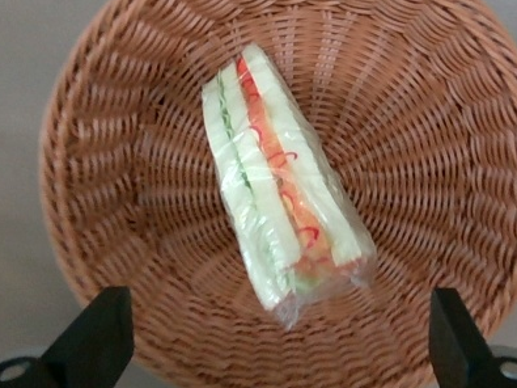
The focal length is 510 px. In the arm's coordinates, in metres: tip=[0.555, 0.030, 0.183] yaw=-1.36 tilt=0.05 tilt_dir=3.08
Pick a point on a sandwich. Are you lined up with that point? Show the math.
Sandwich: at (282, 185)
Going straight down, the gripper lands at: (296, 221)
Gap right in the image: about -0.008 m
Gap up in the image: about 0.011 m
Image right, in the arm's axes = (cos(yaw), sin(yaw)) = (cos(-1.36), sin(-1.36)) = (0.209, -0.978)
Image up, in the arm's axes = (-sin(yaw), cos(yaw)) = (0.978, 0.209)
Move = gap right * image right + gap up * image up = -0.008 * (0.209, -0.978) + 0.011 * (0.978, 0.209) = (0.009, 0.010) m
New position = tip + move = (0.555, 0.030) + (0.009, 0.010) = (0.564, 0.040) m
Length of the move = sqrt(0.009^2 + 0.010^2) = 0.013 m
Lined up (within 0.02 m)? 0.013 < 0.02, so yes
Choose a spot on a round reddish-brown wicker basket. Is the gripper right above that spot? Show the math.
Round reddish-brown wicker basket: at (450, 152)
Going straight down, the gripper lands at: (296, 221)
Gap right in the image: about 0.093 m
Gap up in the image: about 0.004 m
Image right, in the arm's axes = (cos(yaw), sin(yaw)) = (cos(-1.36), sin(-1.36)) = (0.209, -0.978)
Image up, in the arm's axes = (-sin(yaw), cos(yaw)) = (0.978, 0.209)
Move = gap right * image right + gap up * image up = 0.093 * (0.209, -0.978) + 0.004 * (0.978, 0.209) = (0.023, -0.090) m
New position = tip + move = (0.555, 0.030) + (0.023, -0.090) = (0.578, -0.060) m
Length of the move = sqrt(0.023^2 + (-0.090)^2) = 0.093 m
Lined up (within 0.02 m)? 0.093 >= 0.02, so no
